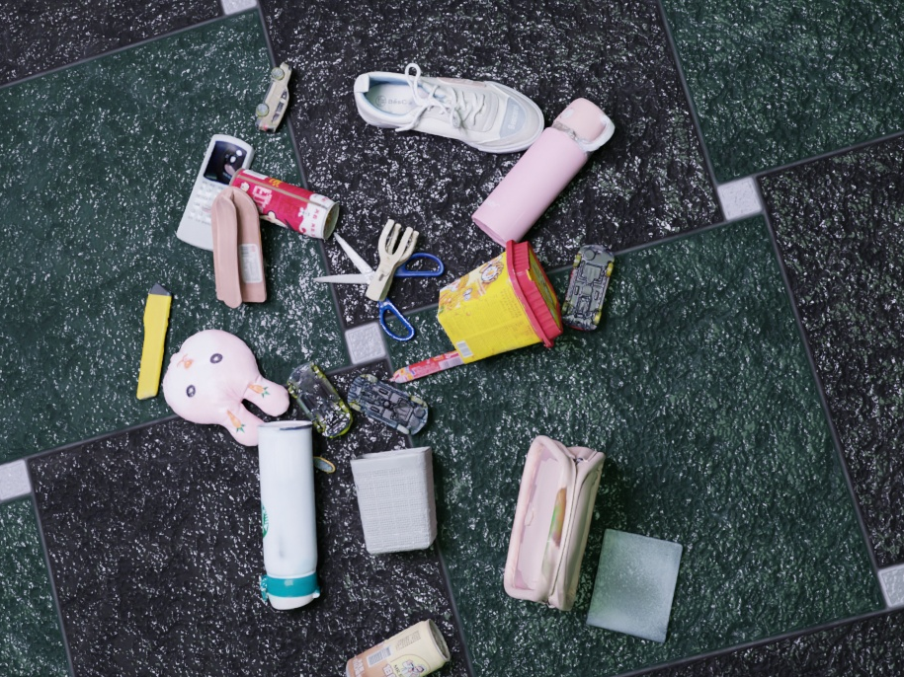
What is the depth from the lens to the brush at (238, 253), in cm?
111.9
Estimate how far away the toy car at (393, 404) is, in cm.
112.9
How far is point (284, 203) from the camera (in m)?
1.123
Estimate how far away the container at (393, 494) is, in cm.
109.3
